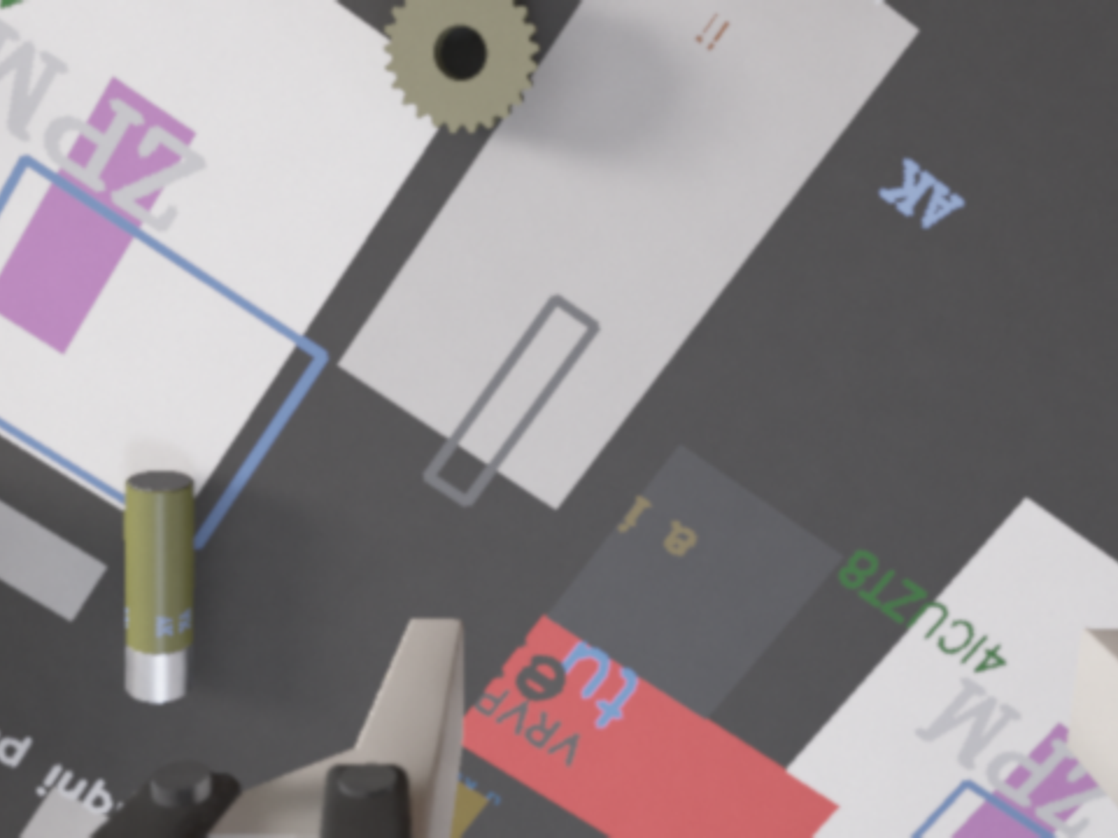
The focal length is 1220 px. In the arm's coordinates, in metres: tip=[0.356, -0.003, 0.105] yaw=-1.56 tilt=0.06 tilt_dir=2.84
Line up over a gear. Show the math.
Gear: pixel (427, 64)
Where the gripper would land: (676, 387)
Offset right in the picture ≈ -0.051 m
Offset up in the picture ≈ 0.066 m
Picture right, in the arm's axes = (cos(yaw), sin(yaw)) = (cos(-1.56), sin(-1.56)) = (0.011, -1.000)
Picture up, in the arm's axes = (-sin(yaw), cos(yaw)) = (1.000, 0.011)
Move = offset right × picture right + offset up × picture up = -0.051 × (0.011, -1.000) + 0.066 × (1.000, 0.011) = (0.065, 0.052) m
New position = tip + move = (0.356, -0.003) + (0.065, 0.052) = (0.421, 0.049) m
Distance to move = √(0.065² + 0.052²) = 0.083 m
Lined up already (within 0.02 m)? 0.083 ≥ 0.02, so no
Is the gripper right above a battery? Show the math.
Battery: pixel (159, 585)
Where the gripper would land: (676, 387)
Offset right in the picture ≈ -0.110 m
Offset up in the picture ≈ -0.043 m
Picture right, in the arm's axes = (cos(yaw), sin(yaw)) = (cos(-1.56), sin(-1.56)) = (0.011, -1.000)
Picture up, in the arm's axes = (-sin(yaw), cos(yaw)) = (1.000, 0.011)
Move = offset right × picture right + offset up × picture up = -0.110 × (0.011, -1.000) + (-0.043) × (1.000, 0.011) = (-0.044, 0.110) m
New position = tip + move = (0.356, -0.003) + (-0.044, 0.110) = (0.312, 0.107) m
Distance to move = √((-0.044)² + 0.110²) = 0.118 m
Lined up (within 0.02 m)? 0.118 ≥ 0.02, so no
